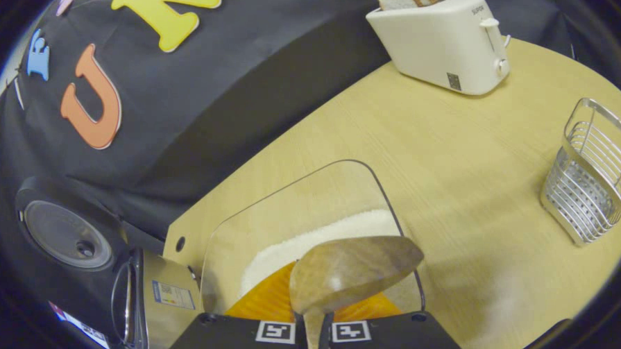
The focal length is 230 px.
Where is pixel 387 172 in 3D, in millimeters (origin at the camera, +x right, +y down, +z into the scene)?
(103, -4, 295)

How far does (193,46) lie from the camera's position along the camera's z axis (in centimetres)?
35.7

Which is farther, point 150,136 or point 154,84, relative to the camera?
point 150,136

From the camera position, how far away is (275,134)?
561 mm

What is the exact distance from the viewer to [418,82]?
0.371 meters

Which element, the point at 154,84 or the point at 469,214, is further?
the point at 154,84

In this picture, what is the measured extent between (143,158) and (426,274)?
71.8 cm

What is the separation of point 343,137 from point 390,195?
17.1 cm

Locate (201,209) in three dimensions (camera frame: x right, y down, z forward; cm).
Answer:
(-29.8, 10.8, 56.8)

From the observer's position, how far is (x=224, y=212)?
0.479 meters

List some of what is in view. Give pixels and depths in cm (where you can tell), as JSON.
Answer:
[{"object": "wooden spoon", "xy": [354, 264]}, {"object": "clear container", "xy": [291, 216]}, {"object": "white rice", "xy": [322, 239]}, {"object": "rice cooker", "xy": [148, 302], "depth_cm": 16.5}, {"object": "wire chopstick holder", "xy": [597, 171]}, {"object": "white toaster", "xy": [444, 39], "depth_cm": 21.2}]

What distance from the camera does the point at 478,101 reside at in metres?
0.263

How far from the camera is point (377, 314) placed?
3.16 inches

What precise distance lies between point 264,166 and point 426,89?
37.7 cm

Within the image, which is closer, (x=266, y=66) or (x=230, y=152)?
(x=266, y=66)

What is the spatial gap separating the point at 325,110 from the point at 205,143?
315mm

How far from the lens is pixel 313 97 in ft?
1.616

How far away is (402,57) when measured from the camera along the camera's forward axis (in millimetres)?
352
